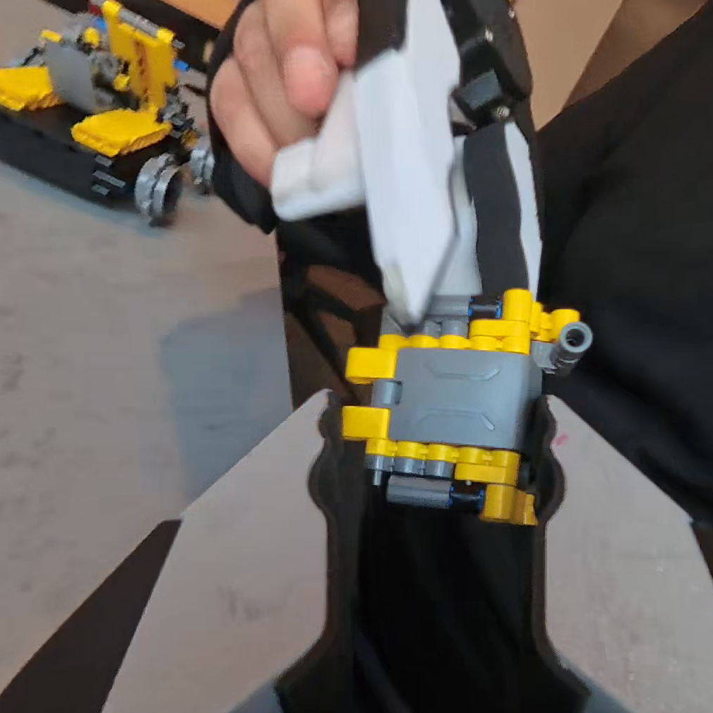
Input: How much further from the lens than the spot at pixel column 274, row 699 is the spot at pixel column 506, row 308?
A: 80mm
B: 142mm
Output: A
Input: Determine the distance from the spot at pixel column 142, row 337 to the spot at pixel column 506, row 308.
A: 372mm
B: 200mm
C: 107mm
Output: B
Input: Of the spot at pixel column 423, row 599 and the spot at pixel column 323, row 555, which one is farther from the camera?
A: the spot at pixel column 423, row 599
B: the spot at pixel column 323, row 555
Output: A
Input: If you measured straight from the spot at pixel column 323, row 555 to the spot at pixel column 274, row 699 with a ruler, what would you get?
A: 56mm
B: 37mm
C: 87mm
D: 24mm
Output: D
Input: Is the spot at pixel column 142, row 337 further back in the scene than the spot at pixel column 370, row 453?
A: No
B: Yes
Output: B
Input: Estimate the real-world distance between the spot at pixel column 181, row 33 and the spot at pixel column 370, row 453.
A: 1621mm
B: 739mm
Output: B
Input: Determine whether the spot at pixel column 181, row 33 is positioned at a distance of less than 2000mm from the camera.
A: Yes
B: No
Output: A
